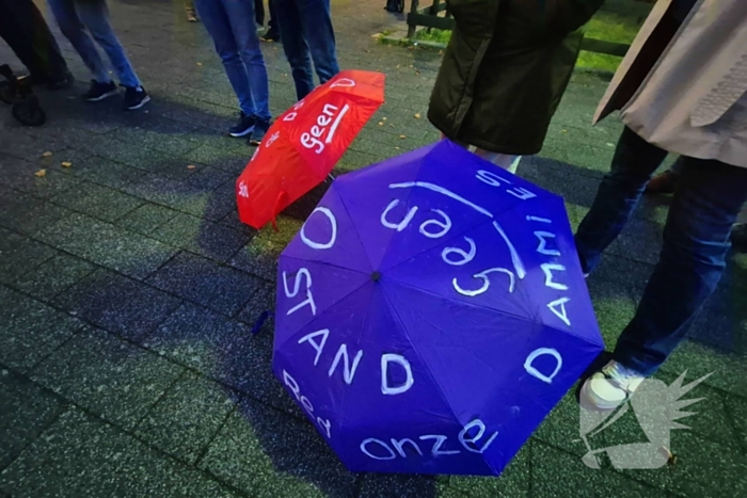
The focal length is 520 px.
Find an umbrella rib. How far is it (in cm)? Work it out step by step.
Position in the image: (492, 309)
Edge pixels: (387, 277), (588, 339)
Span in the image = √((588 − 387)² + (339 − 277)²) = 210 px
Actual span ≈ 46.8 cm
Depth = focal length × actual span ÷ span in the image = 520 × 46.8 ÷ 210 = 115.9 cm
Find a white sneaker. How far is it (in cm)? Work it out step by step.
Position in the image: (612, 386)
Edge pixels: (584, 397), (639, 373)
Span in the image = √((639 − 584)² + (397 − 373)²) = 60 px
Actual span ≈ 20.3 cm
Depth = focal length × actual span ÷ span in the image = 520 × 20.3 ÷ 60 = 175.9 cm
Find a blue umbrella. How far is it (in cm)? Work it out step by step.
Position in the image: (433, 314)
Edge pixels: (366, 470), (494, 166)
Span in the image = √((494 − 366)² + (470 − 166)²) = 330 px
Actual span ≈ 75.8 cm
Depth = focal length × actual span ÷ span in the image = 520 × 75.8 ÷ 330 = 119.4 cm
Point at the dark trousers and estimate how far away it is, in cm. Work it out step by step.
Position in the image: (680, 245)
Edge pixels: (650, 373), (665, 151)
Span in the image = √((665 − 650)² + (373 − 151)²) = 223 px
Actual span ≈ 67.0 cm
Depth = focal length × actual span ÷ span in the image = 520 × 67.0 ÷ 223 = 156.2 cm
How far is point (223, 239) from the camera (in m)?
2.493
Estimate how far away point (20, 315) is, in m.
2.042
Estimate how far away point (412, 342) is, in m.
1.141
